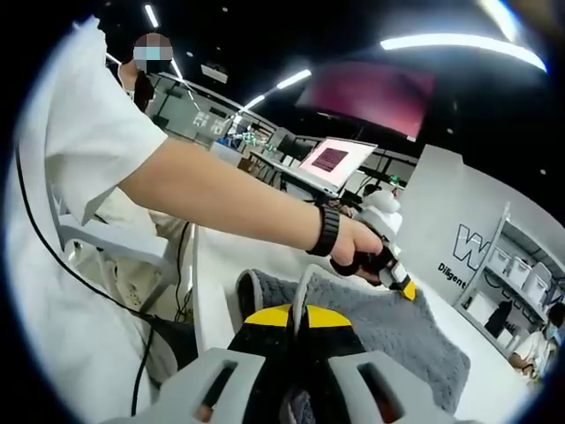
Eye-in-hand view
Question: Tell me how far into the scene the spot at (170, 200) sits, measured from the camera.
Answer: Roughly 165 mm.

Question: need distance the spot at (206, 225) to the spot at (170, 200)
Answer: Close to 49 mm.

Question: Give me the range from the camera to the spot at (240, 89).
Answer: I'd estimate 4387 mm.

Question: For my depth test, please say which of the spot at (205, 329) and the spot at (199, 126) is the farther object.
Answer: My answer is the spot at (199, 126).

